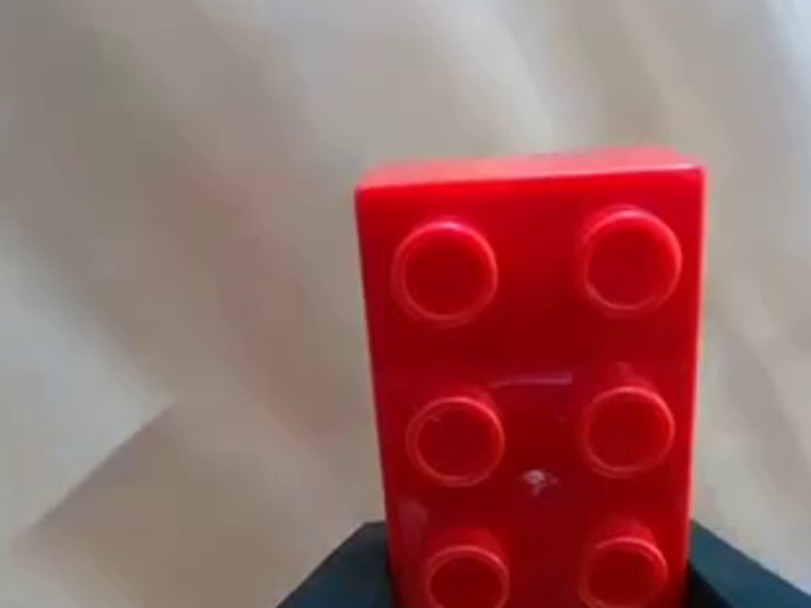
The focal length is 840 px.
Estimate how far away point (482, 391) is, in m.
0.080
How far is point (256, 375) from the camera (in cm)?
16.0
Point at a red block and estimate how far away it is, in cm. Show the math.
Position in the image: (534, 253)
Opposite edges: (381, 456), (689, 435)
Size in pixels = √((689 - 381)² + (456 - 435)²) = 309 px
Physical size ≈ 3.0 cm
Distance = focal length × physical size / size in pixels = 840 × 3.0 / 309 = 8.2 cm
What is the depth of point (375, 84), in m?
0.157
